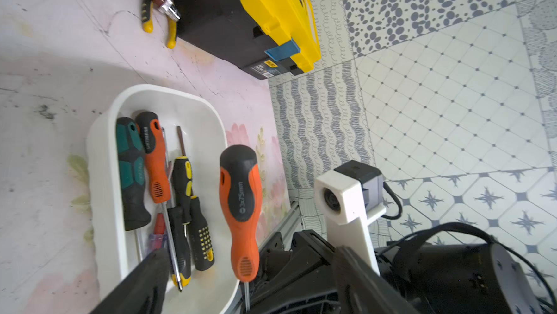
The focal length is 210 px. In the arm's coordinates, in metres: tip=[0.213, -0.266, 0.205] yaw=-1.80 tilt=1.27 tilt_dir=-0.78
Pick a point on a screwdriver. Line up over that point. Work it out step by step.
Screwdriver: pixel (239, 175)
Going straight down, the gripper lands at: (59, 260)
Gap right in the image: about 0.004 m
Gap up in the image: about 0.040 m
Image right, in the arm's axes = (cos(yaw), sin(yaw)) = (cos(-1.80), sin(-1.80)) = (-0.227, -0.974)
Image up, in the arm's axes = (-sin(yaw), cos(yaw)) = (0.974, -0.227)
Move = gap right * image right + gap up * image up = 0.004 * (-0.227, -0.974) + 0.040 * (0.974, -0.227) = (0.038, -0.013) m
New position = tip + move = (0.213, -0.266) + (0.038, -0.013) = (0.251, -0.279) m
Distance to move = sqrt(0.038^2 + (-0.013)^2) = 0.040 m
Lined up already (within 0.02 m)? 0.040 >= 0.02, so no
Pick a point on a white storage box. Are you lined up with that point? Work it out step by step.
White storage box: pixel (182, 109)
Going straight down, the gripper lands at: (59, 260)
Gap right in the image: about 0.064 m
Gap up in the image: about 0.169 m
Image right, in the arm's axes = (cos(yaw), sin(yaw)) = (cos(-1.80), sin(-1.80)) = (-0.227, -0.974)
Image up, in the arm's axes = (-sin(yaw), cos(yaw)) = (0.974, -0.227)
Move = gap right * image right + gap up * image up = 0.064 * (-0.227, -0.974) + 0.169 * (0.974, -0.227) = (0.150, -0.101) m
New position = tip + move = (0.213, -0.266) + (0.150, -0.101) = (0.363, -0.367) m
Distance to move = sqrt(0.150^2 + (-0.101)^2) = 0.181 m
Lined up (within 0.02 m)? 0.181 >= 0.02, so no
